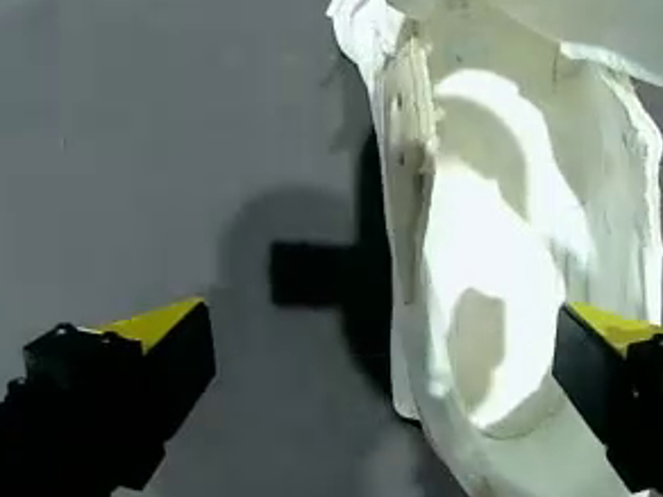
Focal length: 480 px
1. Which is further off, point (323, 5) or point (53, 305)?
point (53, 305)
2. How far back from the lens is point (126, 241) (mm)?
226
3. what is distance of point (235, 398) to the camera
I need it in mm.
227
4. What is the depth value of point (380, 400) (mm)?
219
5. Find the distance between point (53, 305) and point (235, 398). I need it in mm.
112
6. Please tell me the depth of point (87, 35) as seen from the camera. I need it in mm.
219
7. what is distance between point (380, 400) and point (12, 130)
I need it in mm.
245
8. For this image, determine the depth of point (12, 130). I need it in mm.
230
